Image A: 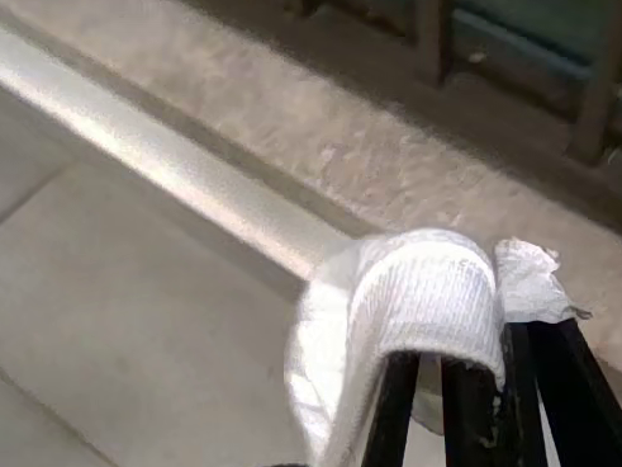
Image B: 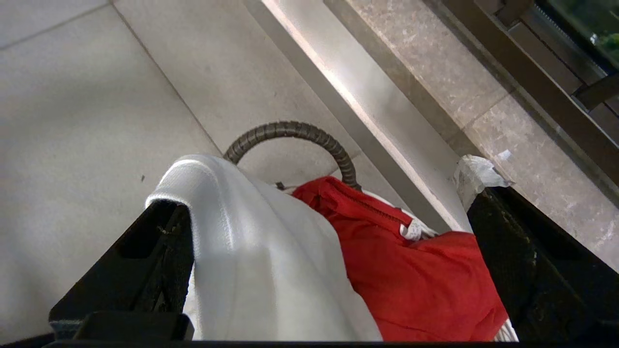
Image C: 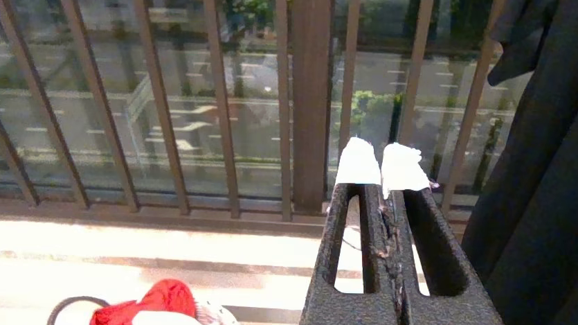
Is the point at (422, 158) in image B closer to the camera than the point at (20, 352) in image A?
Yes.
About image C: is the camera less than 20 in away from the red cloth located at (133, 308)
No.
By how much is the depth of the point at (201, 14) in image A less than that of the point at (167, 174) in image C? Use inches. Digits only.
15.0
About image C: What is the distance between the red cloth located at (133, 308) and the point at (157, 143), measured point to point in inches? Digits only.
14.2
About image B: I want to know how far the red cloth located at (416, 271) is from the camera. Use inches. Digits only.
9.1
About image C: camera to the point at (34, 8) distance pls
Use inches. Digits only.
34.7
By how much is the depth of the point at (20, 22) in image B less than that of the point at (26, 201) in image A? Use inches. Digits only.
14.6
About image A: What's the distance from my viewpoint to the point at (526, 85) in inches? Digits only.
22.4
